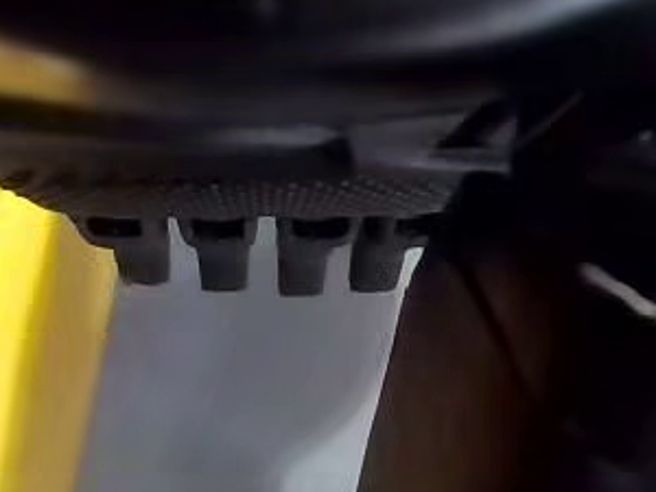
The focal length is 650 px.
What's the distance between point [613, 169] and point [315, 178]? Give it in metres.
=> 0.026 m
What's the distance between point [604, 44] and point [438, 305]? Give it in metres.
=> 0.024 m
What's the distance between point [44, 171] and point [453, 383]? Give it in metres.
=> 0.046 m
